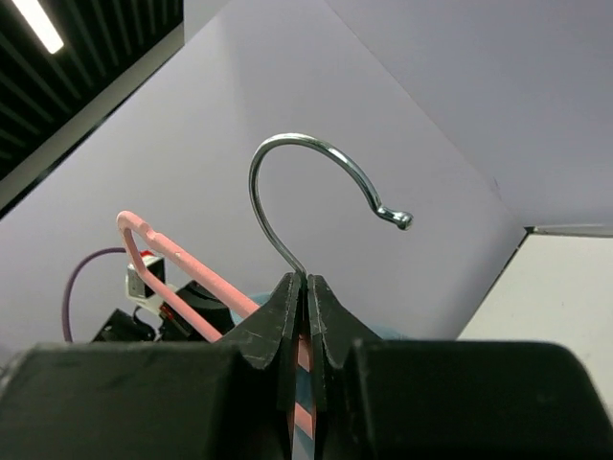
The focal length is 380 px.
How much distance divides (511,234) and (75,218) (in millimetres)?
1086

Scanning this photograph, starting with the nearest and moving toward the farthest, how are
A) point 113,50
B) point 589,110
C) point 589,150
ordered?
point 589,110 → point 589,150 → point 113,50

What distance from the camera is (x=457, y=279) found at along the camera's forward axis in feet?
3.301

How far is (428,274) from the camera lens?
3.199 feet

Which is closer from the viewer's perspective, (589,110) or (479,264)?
(589,110)

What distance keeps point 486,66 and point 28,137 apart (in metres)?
3.495

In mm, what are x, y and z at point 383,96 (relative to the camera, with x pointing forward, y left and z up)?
(915, -193, 322)

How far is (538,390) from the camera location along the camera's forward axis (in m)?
0.032

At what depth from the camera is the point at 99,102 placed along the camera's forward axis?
3368 millimetres

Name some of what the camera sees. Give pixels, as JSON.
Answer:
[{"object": "hanger", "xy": [182, 257]}]

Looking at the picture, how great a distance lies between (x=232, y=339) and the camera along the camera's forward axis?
0.272ft

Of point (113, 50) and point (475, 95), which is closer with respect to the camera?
point (475, 95)

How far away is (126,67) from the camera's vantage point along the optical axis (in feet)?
11.082

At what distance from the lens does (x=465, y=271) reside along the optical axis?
101.4 cm

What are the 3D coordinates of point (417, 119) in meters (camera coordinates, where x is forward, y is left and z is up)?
(0.950, -0.285, 0.276)

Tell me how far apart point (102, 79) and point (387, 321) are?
11.010 feet

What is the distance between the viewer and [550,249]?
91.8 cm

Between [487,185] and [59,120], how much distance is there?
11.349 ft
